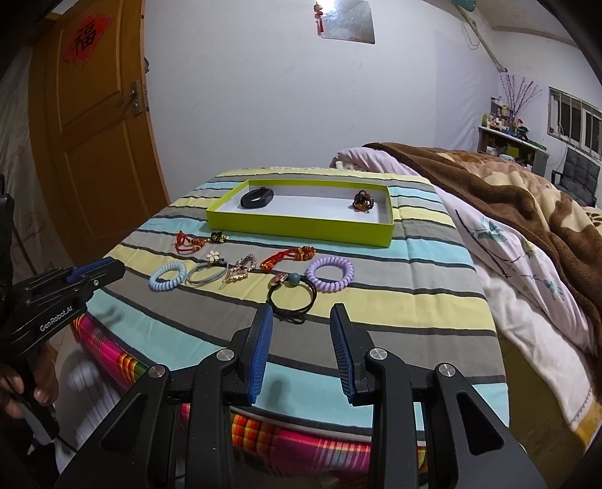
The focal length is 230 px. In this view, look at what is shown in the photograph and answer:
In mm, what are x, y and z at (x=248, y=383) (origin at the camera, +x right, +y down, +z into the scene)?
(-17, 44, 68)

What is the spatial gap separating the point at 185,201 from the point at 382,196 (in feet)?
1.398

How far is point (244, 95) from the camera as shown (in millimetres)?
1129

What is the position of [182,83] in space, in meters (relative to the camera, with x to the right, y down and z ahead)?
(-0.703, -1.021, 0.983)

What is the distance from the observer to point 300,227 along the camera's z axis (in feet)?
1.011

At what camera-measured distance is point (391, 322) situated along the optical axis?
0.196m

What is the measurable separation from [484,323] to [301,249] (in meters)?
0.234

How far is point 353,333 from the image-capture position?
90mm

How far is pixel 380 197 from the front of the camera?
396 millimetres

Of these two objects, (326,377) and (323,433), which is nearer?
(323,433)

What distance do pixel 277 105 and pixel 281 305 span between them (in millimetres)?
1378

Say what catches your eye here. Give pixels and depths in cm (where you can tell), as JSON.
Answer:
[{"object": "lime-green tray", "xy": [301, 230], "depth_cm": 31.1}, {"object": "orange door", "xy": [94, 132]}, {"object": "purple spiral tie", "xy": [330, 274]}, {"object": "light blue spiral tie", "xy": [168, 277]}, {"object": "black band", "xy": [257, 198]}, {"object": "brown blanket", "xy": [508, 188]}]

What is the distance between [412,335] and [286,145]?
1.425 metres

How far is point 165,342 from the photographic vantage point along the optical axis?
186mm

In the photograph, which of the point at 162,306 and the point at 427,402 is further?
the point at 162,306

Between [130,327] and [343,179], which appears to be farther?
[343,179]

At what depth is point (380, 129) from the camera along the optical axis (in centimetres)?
142.1

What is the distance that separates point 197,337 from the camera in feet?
0.632
